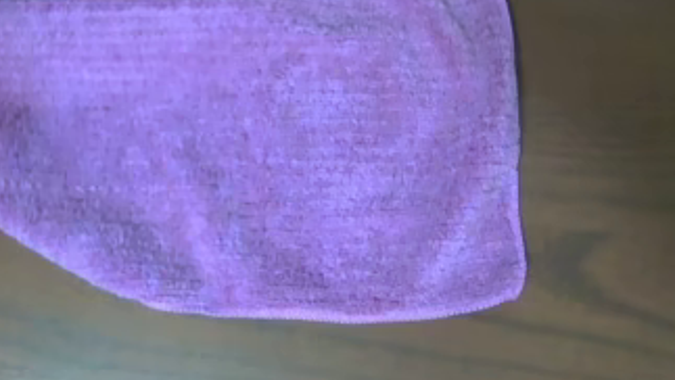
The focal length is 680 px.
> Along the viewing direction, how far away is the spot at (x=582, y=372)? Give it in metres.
The camera is 0.336 m from the spot at (x=582, y=372).
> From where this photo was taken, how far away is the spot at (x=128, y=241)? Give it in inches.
That's 14.2 in.
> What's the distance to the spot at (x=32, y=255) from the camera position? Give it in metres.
Maybe 0.366 m.
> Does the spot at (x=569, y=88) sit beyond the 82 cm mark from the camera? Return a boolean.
False
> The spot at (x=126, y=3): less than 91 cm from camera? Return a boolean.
True
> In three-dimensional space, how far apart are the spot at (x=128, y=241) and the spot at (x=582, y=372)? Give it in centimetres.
Somewhere around 24.3 cm.
